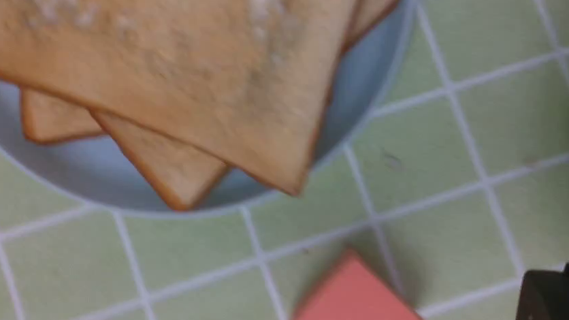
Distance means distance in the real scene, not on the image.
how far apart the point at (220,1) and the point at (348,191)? Approximately 9.0 cm
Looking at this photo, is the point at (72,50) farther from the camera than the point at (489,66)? No
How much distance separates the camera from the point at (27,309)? Approximately 25.0 cm
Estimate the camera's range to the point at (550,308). Approximately 9.7 cm
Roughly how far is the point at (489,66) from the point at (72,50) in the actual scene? Approximately 16.3 cm
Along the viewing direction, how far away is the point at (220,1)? Approximately 22.2 cm
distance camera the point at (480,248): Approximately 24.6 cm
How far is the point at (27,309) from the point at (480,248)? Approximately 18.2 cm
